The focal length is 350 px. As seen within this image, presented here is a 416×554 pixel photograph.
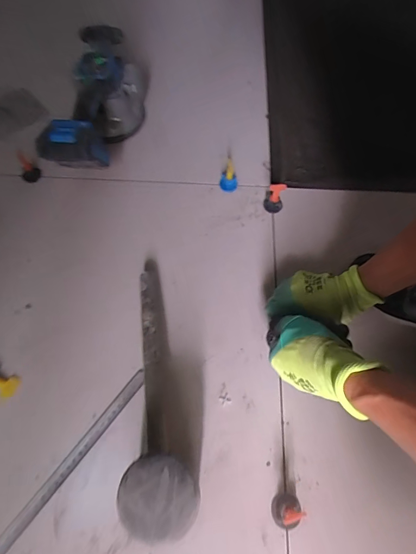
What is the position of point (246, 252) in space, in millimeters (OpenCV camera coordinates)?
(63, -40, 568)

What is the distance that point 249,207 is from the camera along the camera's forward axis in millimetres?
598

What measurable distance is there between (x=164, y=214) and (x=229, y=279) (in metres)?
0.153

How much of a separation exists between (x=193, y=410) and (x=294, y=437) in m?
0.132

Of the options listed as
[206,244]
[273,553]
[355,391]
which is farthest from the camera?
[206,244]

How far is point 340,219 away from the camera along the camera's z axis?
0.590 meters

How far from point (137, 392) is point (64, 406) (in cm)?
9.6

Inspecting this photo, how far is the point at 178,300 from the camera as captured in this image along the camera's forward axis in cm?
52.8

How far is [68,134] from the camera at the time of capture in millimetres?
467

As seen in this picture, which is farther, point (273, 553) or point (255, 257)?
point (255, 257)

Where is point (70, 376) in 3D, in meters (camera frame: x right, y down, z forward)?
(-0.187, 0.136, 0.477)

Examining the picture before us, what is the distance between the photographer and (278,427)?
1.469 ft

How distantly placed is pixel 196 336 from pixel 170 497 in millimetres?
224

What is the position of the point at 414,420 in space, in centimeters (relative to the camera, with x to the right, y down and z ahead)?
(15.1, 10.6, 25.7)

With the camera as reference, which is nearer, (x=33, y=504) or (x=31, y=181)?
(x=33, y=504)

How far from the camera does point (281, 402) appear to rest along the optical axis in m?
0.460

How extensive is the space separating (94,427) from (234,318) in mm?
236

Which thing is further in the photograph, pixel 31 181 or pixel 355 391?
pixel 31 181

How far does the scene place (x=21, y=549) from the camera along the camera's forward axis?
0.384 m

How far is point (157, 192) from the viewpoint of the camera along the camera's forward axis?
0.593 m

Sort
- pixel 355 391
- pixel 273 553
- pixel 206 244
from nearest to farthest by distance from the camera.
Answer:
pixel 355 391 < pixel 273 553 < pixel 206 244

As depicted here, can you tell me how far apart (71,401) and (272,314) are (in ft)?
0.945

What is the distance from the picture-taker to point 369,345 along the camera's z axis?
514mm
